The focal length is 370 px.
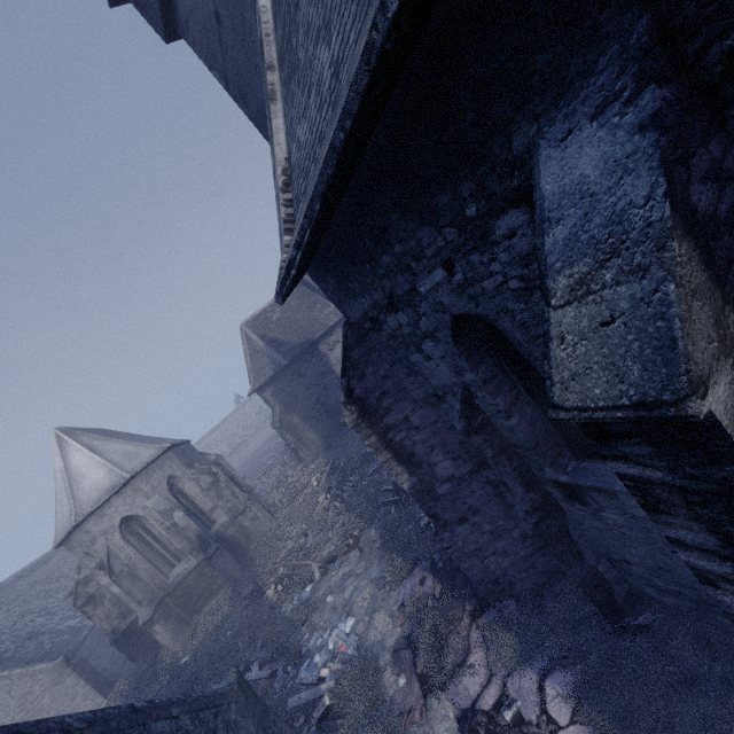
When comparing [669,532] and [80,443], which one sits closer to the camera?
[669,532]

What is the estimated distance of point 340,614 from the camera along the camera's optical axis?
10.7 meters

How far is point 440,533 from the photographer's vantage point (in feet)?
21.8

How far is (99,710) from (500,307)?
213 inches

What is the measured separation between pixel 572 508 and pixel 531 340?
2.99 m

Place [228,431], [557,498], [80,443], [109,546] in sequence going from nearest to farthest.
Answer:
[557,498] < [109,546] < [80,443] < [228,431]

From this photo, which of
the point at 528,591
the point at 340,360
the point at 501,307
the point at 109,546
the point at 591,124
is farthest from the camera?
the point at 340,360

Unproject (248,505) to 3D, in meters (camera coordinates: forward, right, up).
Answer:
(20.31, -6.57, -7.65)

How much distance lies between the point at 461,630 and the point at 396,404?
15.1ft

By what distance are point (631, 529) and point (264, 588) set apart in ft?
47.0

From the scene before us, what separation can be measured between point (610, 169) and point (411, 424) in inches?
189

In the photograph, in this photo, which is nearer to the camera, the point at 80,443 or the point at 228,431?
the point at 80,443

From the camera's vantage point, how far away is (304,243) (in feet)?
12.9

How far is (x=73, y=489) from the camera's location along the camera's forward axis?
695 inches

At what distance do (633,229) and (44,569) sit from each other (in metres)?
45.5

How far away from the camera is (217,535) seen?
1939 centimetres

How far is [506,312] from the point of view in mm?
3445

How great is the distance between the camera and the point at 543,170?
2.12 meters

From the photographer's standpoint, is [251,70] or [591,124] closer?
[591,124]

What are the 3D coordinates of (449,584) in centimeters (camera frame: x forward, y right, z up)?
(812, 181, -481)

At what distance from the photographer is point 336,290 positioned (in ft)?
18.5

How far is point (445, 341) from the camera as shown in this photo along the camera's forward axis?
4.48m

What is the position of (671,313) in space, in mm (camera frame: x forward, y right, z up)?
(1432, 1188, 208)
